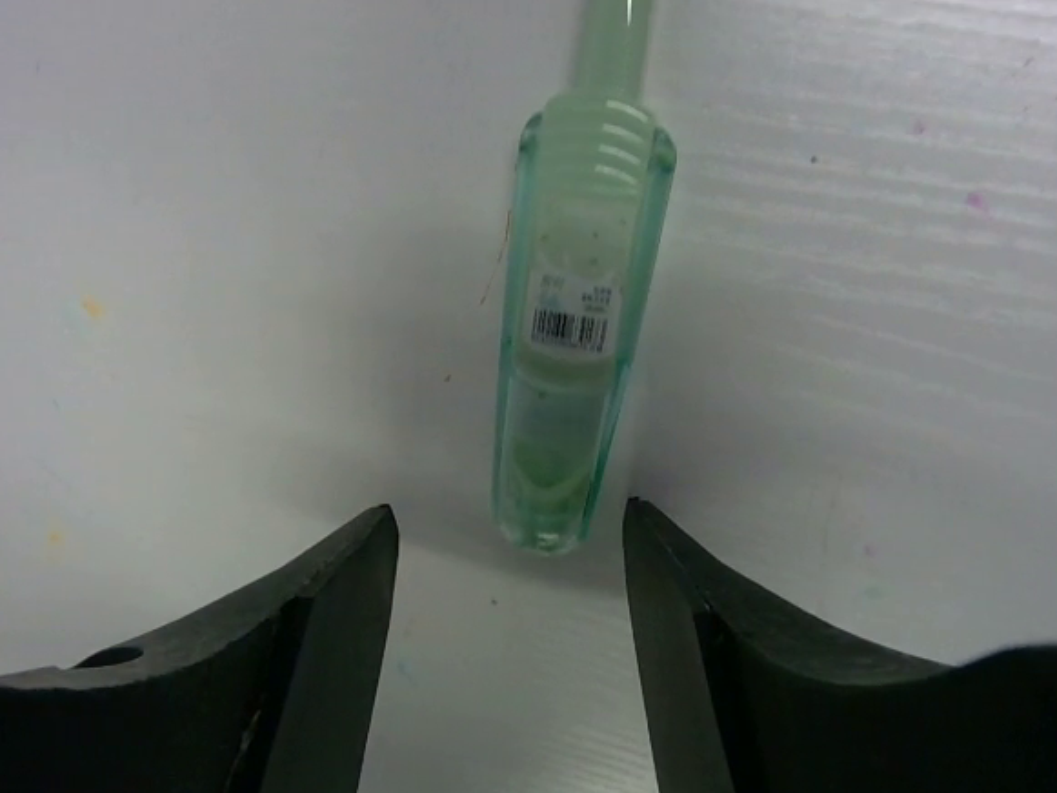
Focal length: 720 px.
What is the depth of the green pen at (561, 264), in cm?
13.9
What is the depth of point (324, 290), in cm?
15.1
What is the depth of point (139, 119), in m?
0.148
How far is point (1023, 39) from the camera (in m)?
0.109
